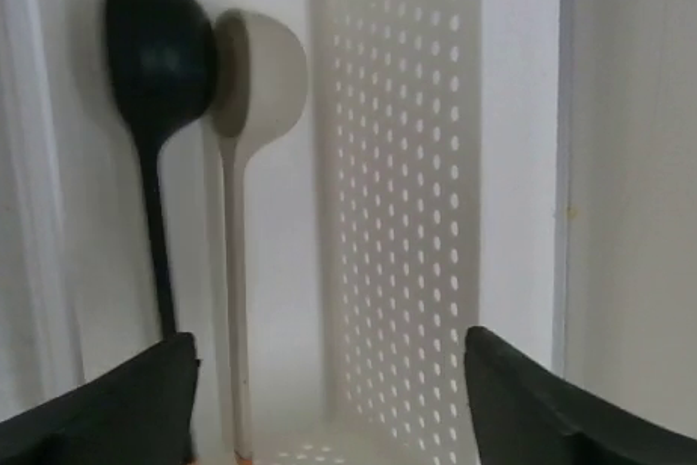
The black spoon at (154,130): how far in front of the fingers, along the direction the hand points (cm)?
9.0 centimetres
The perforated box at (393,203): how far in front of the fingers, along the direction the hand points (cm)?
7.7 centimetres
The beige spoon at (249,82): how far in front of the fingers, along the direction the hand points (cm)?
9.9 centimetres
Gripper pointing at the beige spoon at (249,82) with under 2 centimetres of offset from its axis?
no
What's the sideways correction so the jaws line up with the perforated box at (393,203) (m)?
right: 0.021 metres
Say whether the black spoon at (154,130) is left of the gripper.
yes
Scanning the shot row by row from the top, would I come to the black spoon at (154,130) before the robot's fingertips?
yes
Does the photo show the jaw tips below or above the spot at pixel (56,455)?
above
